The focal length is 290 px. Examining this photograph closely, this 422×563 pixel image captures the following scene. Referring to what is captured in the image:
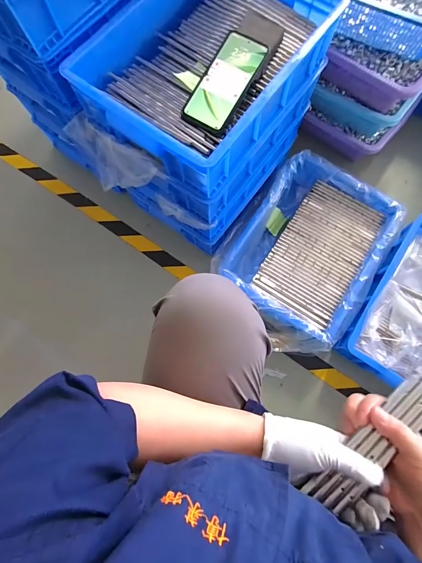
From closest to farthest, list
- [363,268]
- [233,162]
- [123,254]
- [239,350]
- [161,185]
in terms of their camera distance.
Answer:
[239,350], [233,162], [161,185], [363,268], [123,254]

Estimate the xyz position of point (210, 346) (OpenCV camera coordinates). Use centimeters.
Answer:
(0.0, 7.7, 34.3)

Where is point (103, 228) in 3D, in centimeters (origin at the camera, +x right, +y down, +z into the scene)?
(-31.1, -15.3, 82.9)

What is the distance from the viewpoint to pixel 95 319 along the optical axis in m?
0.757

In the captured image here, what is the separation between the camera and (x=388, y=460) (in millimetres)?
284

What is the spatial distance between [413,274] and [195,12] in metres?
0.744

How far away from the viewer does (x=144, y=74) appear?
0.502m

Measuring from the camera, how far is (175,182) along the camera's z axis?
523mm

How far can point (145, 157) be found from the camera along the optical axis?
20.59 inches

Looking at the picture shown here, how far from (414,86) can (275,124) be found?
1.078ft

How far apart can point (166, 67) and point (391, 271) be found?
64.8 centimetres

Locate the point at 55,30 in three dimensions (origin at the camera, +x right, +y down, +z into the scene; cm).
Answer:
(-24.5, -39.5, 45.2)

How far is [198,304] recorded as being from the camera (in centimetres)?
34.7

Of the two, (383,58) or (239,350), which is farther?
(383,58)

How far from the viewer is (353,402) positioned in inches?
12.60

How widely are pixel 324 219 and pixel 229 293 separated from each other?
51.2 centimetres

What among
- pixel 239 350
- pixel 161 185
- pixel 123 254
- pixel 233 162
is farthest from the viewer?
pixel 123 254

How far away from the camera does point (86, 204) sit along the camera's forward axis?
872 millimetres

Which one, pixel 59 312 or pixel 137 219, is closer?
pixel 59 312

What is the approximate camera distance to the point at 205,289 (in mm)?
354

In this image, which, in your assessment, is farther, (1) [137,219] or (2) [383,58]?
(1) [137,219]

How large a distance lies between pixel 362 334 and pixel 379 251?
0.676 ft

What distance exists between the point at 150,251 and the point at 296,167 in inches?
18.02
